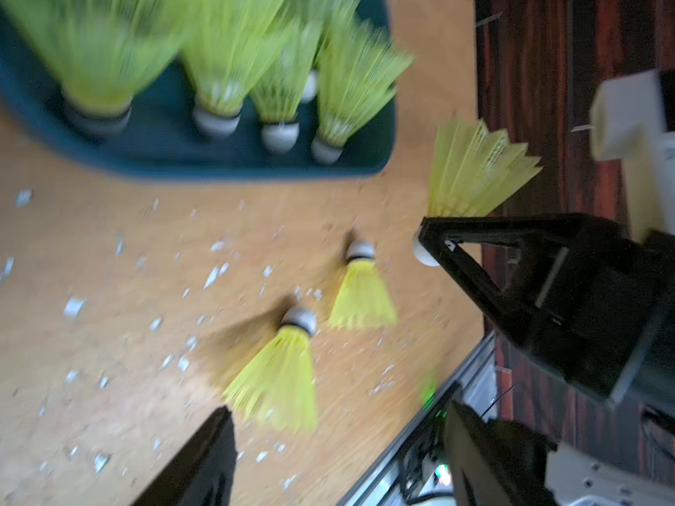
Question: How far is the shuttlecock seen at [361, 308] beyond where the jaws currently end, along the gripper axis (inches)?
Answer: 6.8

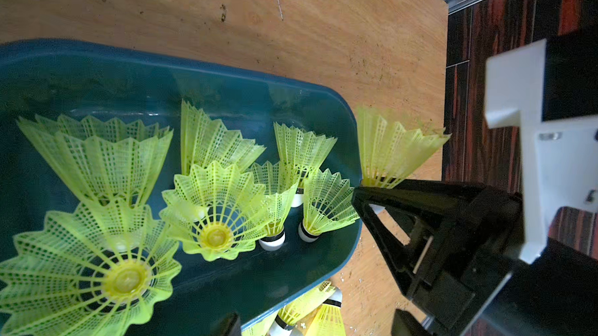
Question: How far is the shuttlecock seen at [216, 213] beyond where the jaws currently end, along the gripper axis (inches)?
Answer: 3.5

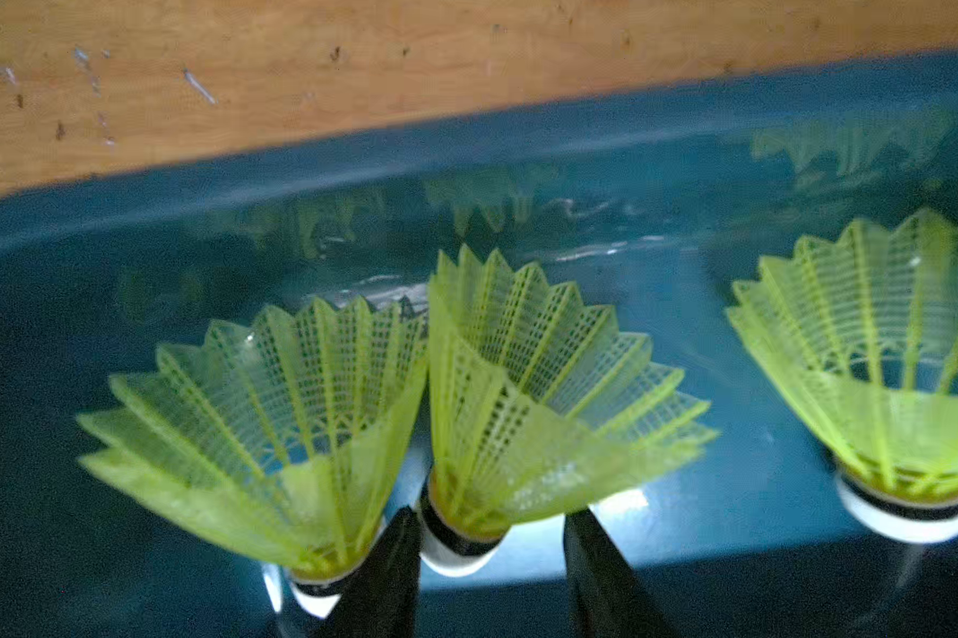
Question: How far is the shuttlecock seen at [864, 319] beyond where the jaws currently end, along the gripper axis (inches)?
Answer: 0.9

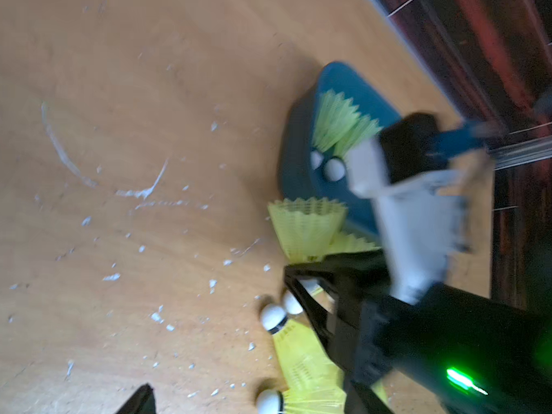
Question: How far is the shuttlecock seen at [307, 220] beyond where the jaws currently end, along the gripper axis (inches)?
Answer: 5.5

